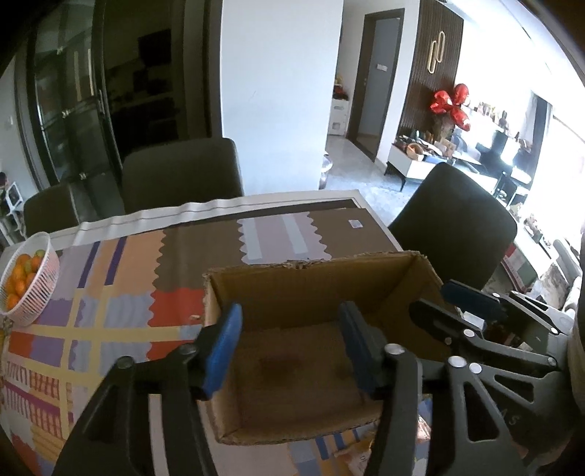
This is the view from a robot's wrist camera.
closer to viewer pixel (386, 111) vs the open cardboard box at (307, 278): open cardboard box at (307, 278)
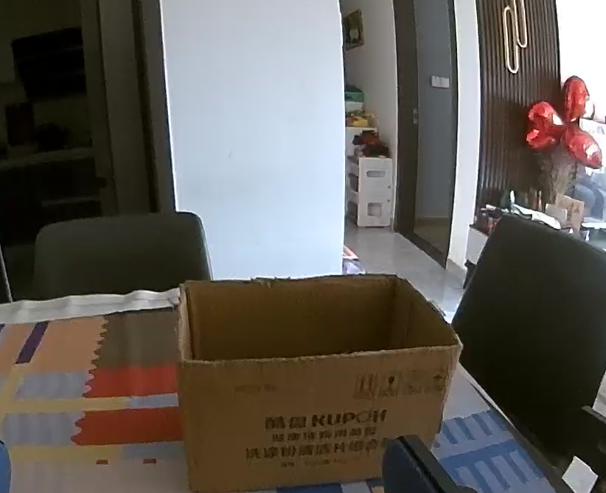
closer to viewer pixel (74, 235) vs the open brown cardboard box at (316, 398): open brown cardboard box at (316, 398)
